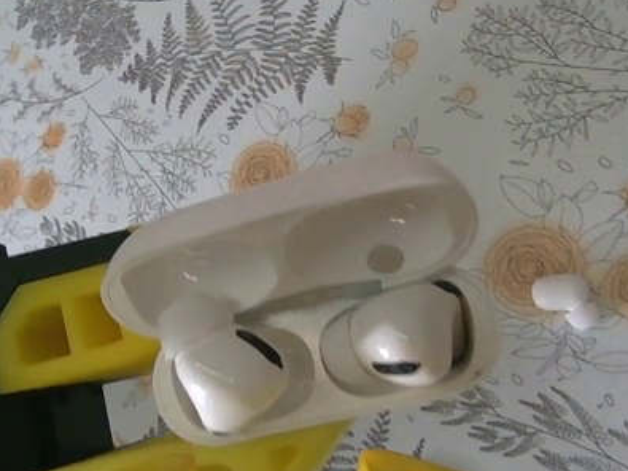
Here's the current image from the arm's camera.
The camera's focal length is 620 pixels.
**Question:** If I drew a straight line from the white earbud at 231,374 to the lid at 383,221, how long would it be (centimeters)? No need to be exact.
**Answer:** 3

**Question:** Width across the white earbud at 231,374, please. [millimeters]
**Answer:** 14

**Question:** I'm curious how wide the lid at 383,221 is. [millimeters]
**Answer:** 19

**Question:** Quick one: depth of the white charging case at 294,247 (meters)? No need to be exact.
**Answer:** 0.09

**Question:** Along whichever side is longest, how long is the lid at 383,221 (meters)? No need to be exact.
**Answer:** 0.06

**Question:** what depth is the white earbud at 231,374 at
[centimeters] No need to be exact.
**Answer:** 9

